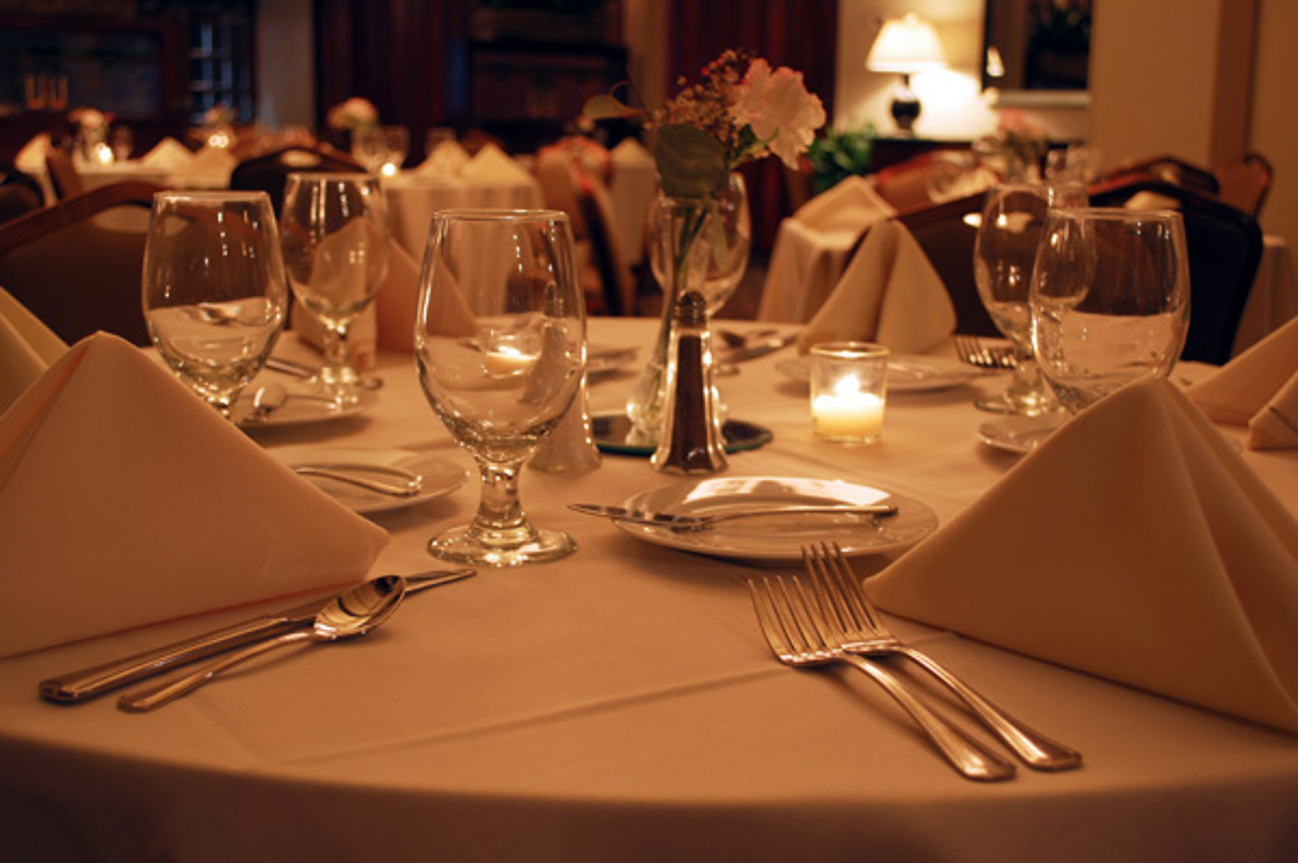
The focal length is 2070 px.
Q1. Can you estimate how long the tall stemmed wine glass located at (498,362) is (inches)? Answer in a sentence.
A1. At its longest, the tall stemmed wine glass located at (498,362) measures roughly 6.6 inches.

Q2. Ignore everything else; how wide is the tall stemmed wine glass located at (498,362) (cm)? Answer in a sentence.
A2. A grasp on the tall stemmed wine glass located at (498,362) requires a jaw opening of about 7.9 centimeters.

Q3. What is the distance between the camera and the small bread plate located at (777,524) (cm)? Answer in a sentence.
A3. In camera coordinates, the small bread plate located at (777,524) has a depth of 103.2 centimeters.

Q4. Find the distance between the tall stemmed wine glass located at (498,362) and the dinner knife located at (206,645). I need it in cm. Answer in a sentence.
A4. The vector from the tall stemmed wine glass located at (498,362) to the dinner knife located at (206,645) has a length of 19.7 centimeters.

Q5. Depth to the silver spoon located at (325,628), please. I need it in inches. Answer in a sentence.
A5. From the viewpoint of this photo, the silver spoon located at (325,628) is 34.9 inches away.

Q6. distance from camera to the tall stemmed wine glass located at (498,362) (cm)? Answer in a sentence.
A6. From where the picture was taken, the tall stemmed wine glass located at (498,362) is about 96.7 centimeters away.

